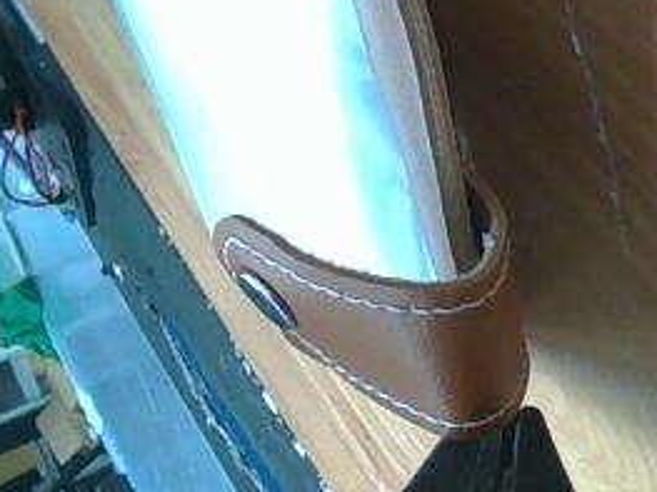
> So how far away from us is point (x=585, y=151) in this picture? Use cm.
The camera is 16.0 cm from point (x=585, y=151).
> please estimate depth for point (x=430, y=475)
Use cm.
That's 11.1 cm.
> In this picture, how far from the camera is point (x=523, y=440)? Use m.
Roughly 0.122 m.
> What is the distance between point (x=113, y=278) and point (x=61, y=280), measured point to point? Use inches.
roughly 10.1 in
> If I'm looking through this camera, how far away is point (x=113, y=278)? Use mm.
585 mm, roughly.
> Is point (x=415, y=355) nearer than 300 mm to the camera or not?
Yes.
